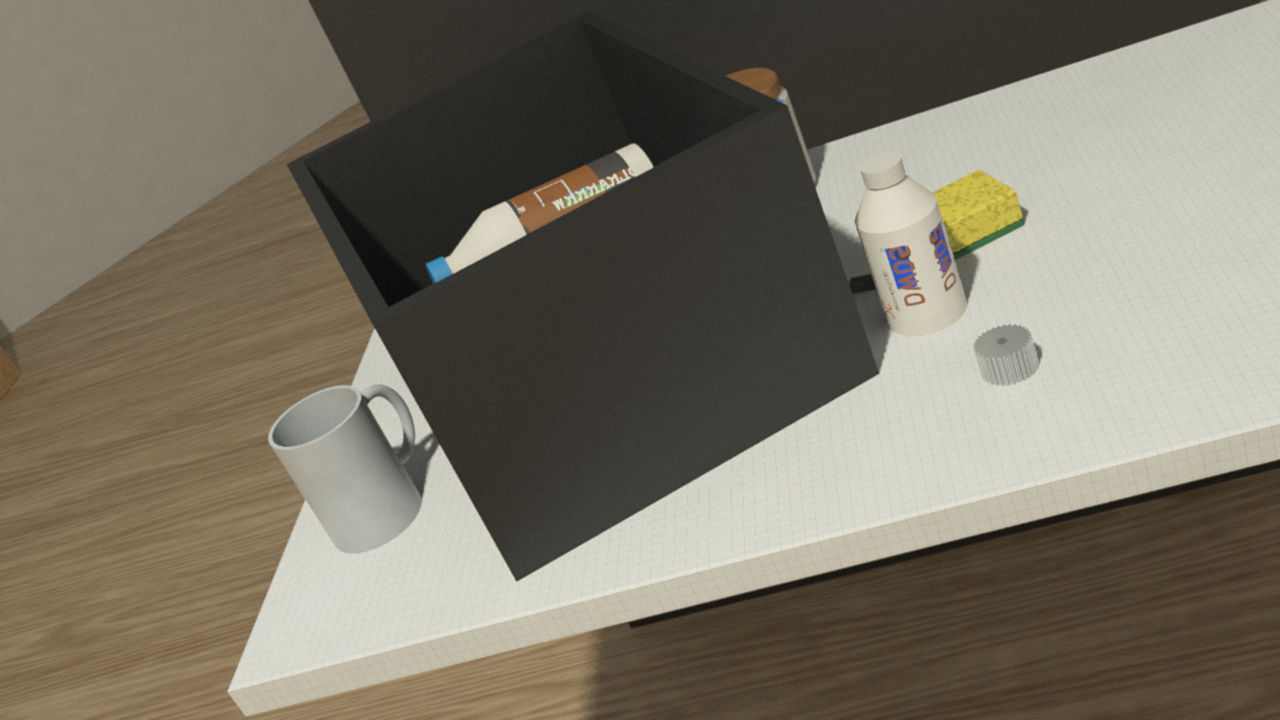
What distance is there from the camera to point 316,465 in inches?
39.81

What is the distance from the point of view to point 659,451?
95.4cm

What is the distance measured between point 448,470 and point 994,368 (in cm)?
44.1

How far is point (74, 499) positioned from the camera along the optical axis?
2.987 meters

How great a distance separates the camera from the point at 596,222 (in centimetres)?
87.2

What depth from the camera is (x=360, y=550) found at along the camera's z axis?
3.458ft

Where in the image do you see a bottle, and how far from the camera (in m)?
(907, 249), 0.978 m

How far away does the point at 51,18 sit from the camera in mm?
4021

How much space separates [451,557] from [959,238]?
0.462 metres

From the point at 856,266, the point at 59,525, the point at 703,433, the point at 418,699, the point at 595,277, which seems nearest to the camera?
the point at 595,277

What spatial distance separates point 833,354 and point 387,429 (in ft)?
1.405

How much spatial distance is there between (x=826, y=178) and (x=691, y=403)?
16.50 inches

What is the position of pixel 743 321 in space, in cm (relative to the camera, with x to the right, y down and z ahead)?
(7.1, -2.6, 93.9)

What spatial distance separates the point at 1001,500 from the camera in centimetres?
85.0

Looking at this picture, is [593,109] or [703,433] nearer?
[703,433]

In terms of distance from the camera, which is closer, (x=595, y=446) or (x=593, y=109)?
(x=595, y=446)

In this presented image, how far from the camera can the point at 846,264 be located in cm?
114.4

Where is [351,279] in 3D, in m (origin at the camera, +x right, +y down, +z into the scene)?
(-0.193, -0.054, 0.919)
